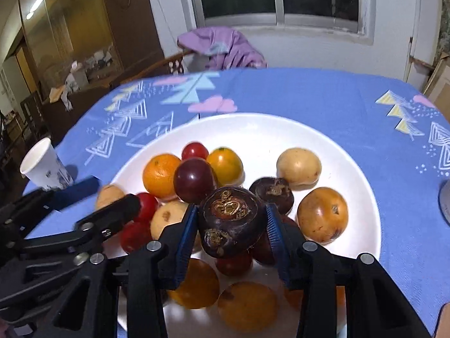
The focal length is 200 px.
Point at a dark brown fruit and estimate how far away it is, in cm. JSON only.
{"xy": [232, 220], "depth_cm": 10.8}
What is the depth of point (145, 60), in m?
1.019
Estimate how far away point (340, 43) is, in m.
0.892
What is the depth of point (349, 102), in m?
0.290
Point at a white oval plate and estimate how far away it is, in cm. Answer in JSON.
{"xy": [257, 137], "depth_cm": 22.8}
